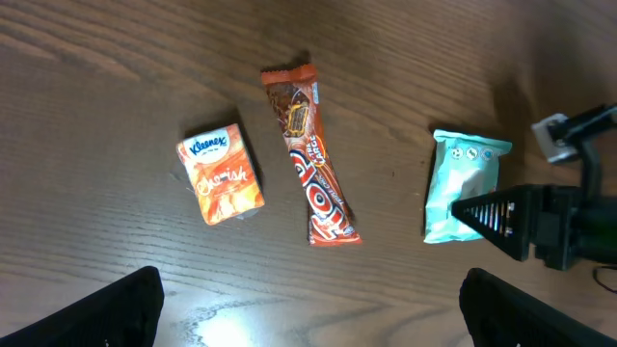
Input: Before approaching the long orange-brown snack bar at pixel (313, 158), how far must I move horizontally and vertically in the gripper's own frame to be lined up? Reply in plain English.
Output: The sideways and vertical offset from the gripper's axis to the long orange-brown snack bar at pixel (313, 158) is 0.1 inches to the right and 1.6 inches down.
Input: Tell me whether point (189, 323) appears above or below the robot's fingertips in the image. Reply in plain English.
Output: Point (189, 323) appears below the robot's fingertips in the image.
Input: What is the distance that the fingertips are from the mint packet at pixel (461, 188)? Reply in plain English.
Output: The gap from the gripper tips to the mint packet at pixel (461, 188) is around 11.5 inches.
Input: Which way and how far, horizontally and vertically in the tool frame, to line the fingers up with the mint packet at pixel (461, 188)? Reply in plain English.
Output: In the end effector's frame, pointing the fingers straight at the mint packet at pixel (461, 188) calls for a shift of 6.4 inches to the right and 3.5 inches down.
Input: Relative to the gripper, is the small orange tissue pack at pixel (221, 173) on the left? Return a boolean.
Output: true
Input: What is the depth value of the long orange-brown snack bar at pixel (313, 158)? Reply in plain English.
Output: The distance between the lens and the long orange-brown snack bar at pixel (313, 158) is 11.3 inches.
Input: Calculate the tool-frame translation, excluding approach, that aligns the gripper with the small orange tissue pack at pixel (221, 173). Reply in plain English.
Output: Aligning the claw with the small orange tissue pack at pixel (221, 173) in the tool frame takes 2.9 inches to the left and 1.6 inches down.
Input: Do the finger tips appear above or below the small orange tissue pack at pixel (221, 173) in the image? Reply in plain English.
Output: The finger tips appear below the small orange tissue pack at pixel (221, 173) in the image.
